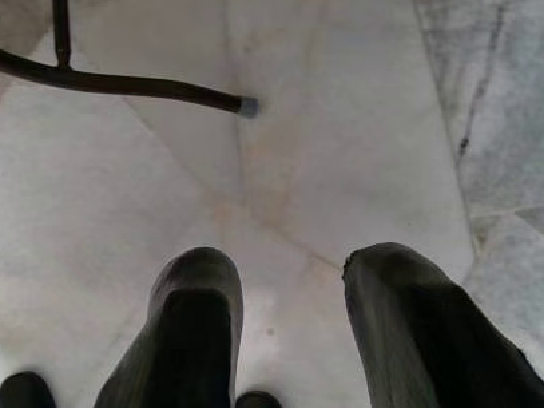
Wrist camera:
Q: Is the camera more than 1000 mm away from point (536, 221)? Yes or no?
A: no
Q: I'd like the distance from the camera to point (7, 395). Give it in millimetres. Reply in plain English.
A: Along the camera's viewing axis, point (7, 395) is 641 mm out.
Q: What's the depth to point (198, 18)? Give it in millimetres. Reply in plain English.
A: In this image, the depth of point (198, 18) is roughly 737 mm.
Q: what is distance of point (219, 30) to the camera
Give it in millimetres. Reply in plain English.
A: Point (219, 30) lies at roughly 734 mm from the camera.
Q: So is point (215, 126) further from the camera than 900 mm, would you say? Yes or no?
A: no
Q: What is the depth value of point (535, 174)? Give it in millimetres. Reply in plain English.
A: In this image, the depth of point (535, 174) is roughly 693 mm.
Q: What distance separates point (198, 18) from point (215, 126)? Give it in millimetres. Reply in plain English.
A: The distance of point (198, 18) from point (215, 126) is about 156 mm.
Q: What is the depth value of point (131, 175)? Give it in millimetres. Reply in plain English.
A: The camera sees point (131, 175) at a depth of 701 mm.
